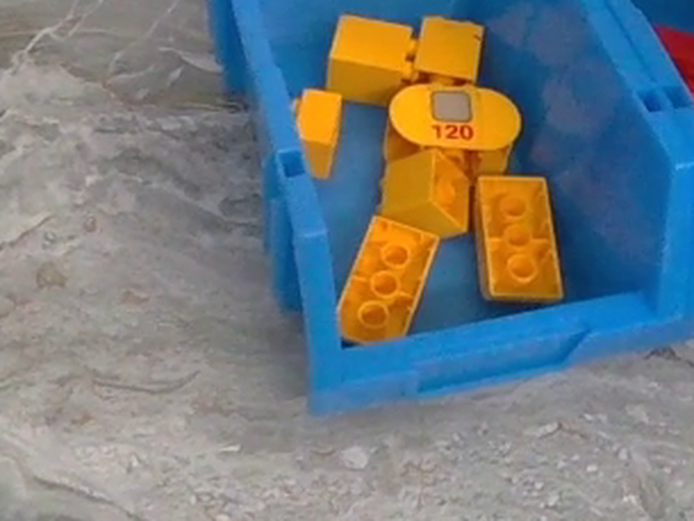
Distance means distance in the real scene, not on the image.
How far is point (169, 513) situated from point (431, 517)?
108 millimetres

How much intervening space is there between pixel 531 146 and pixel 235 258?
6.11 inches

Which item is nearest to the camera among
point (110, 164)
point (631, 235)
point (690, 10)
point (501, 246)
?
point (631, 235)

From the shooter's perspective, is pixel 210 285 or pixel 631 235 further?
pixel 210 285

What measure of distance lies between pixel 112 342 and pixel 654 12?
0.358m

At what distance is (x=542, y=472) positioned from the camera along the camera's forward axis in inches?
15.65

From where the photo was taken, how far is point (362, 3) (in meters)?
0.474

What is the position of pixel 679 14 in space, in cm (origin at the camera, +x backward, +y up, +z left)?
(-53.0, 14.2, -19.0)

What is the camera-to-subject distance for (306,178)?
32.7 centimetres

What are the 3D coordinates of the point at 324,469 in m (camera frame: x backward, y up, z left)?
(-0.389, -0.089, 0.011)

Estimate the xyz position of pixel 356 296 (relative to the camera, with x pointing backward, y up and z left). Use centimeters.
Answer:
(-40.8, -1.6, -0.3)

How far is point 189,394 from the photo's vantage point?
0.400m

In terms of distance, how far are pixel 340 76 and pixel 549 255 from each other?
0.464 ft

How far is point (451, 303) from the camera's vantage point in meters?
0.430

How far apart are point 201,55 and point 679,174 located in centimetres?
27.1

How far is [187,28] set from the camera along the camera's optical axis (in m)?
0.510

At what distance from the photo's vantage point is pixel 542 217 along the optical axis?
0.432 m

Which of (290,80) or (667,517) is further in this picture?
(290,80)

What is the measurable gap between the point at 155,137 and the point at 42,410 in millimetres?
158

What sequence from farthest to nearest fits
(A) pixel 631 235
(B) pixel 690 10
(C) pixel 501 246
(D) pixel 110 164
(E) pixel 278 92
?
(B) pixel 690 10
(D) pixel 110 164
(C) pixel 501 246
(A) pixel 631 235
(E) pixel 278 92

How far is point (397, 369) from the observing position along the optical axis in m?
0.354

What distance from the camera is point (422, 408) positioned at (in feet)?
1.334

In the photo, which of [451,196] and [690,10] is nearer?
[451,196]
